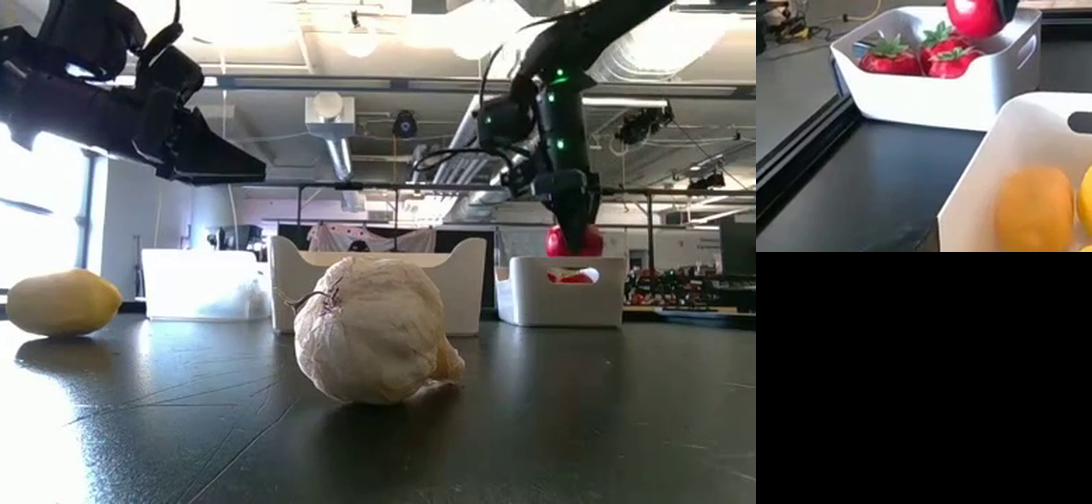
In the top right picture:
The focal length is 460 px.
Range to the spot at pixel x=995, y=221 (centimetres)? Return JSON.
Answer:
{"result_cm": 28.0}
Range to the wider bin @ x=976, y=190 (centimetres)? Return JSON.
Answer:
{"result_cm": 26.6}
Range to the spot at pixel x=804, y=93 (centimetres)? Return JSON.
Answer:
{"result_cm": 293.3}
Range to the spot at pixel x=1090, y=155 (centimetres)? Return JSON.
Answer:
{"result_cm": 31.7}
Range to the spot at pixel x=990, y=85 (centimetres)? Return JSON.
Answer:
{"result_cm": 41.3}
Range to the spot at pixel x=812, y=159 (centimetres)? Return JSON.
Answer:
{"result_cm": 46.2}
